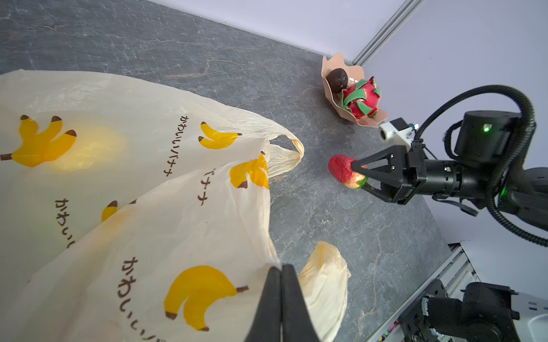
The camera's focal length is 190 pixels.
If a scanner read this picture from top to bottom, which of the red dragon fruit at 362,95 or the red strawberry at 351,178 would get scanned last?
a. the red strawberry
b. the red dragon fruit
a
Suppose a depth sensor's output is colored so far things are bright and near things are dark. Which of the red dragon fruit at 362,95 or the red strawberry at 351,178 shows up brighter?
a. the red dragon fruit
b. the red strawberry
a
